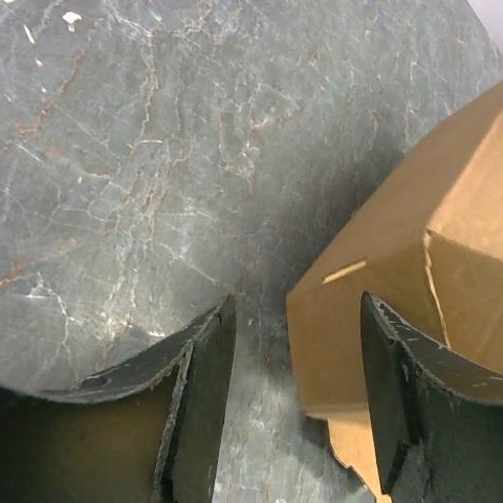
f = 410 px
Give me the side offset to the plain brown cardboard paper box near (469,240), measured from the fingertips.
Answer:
right by 5.6 cm
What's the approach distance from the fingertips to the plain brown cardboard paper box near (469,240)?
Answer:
about 0.6 cm
